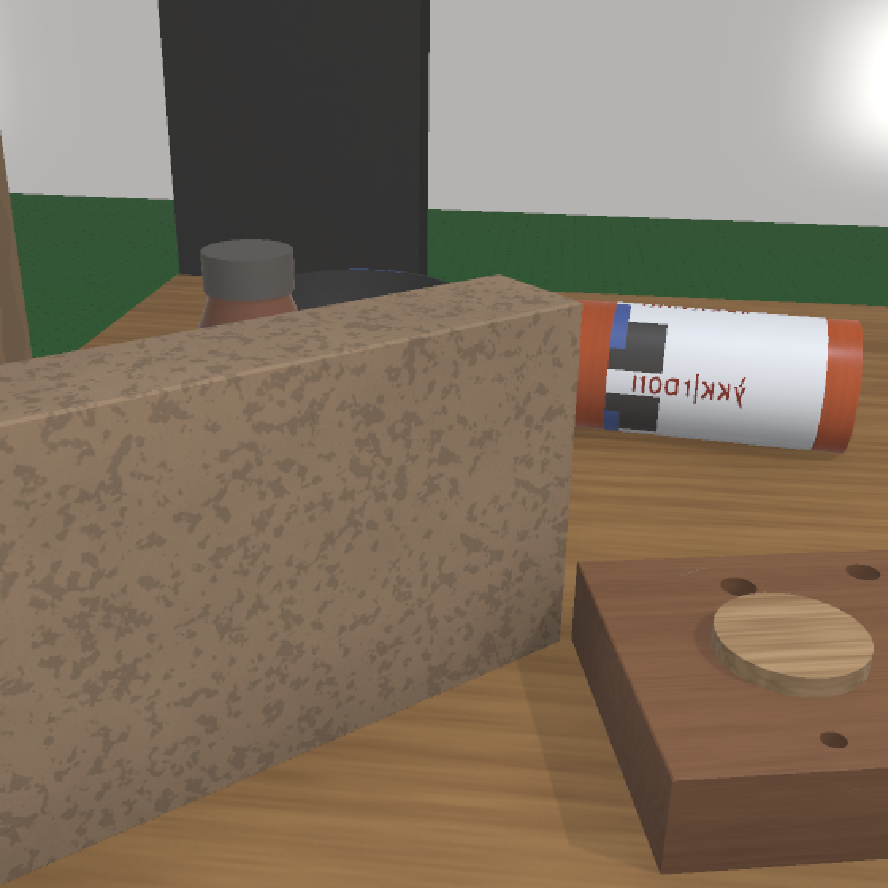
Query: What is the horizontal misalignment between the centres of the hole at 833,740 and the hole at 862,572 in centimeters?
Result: Around 9.4 cm
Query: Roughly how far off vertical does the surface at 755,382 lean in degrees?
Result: Around 16 deg
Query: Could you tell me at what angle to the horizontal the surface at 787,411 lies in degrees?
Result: Around 83 deg
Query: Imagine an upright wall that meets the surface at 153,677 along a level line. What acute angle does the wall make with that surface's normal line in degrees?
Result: Around 90 deg
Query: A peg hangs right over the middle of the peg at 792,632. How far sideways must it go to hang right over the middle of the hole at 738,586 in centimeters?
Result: Around 3.6 cm
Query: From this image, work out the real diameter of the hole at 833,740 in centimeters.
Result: Around 0.7 cm
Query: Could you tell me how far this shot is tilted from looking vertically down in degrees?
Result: Around 67 deg
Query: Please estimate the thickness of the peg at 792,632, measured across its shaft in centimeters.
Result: Around 4.4 cm
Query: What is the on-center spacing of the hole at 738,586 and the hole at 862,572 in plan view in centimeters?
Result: Around 4.5 cm
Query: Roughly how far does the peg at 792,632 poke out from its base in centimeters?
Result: Around 0.6 cm
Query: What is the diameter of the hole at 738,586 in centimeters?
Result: Around 1.1 cm
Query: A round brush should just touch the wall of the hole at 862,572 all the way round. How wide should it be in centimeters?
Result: Around 1.1 cm
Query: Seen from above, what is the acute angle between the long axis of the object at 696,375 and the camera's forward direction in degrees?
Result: Around 77 deg
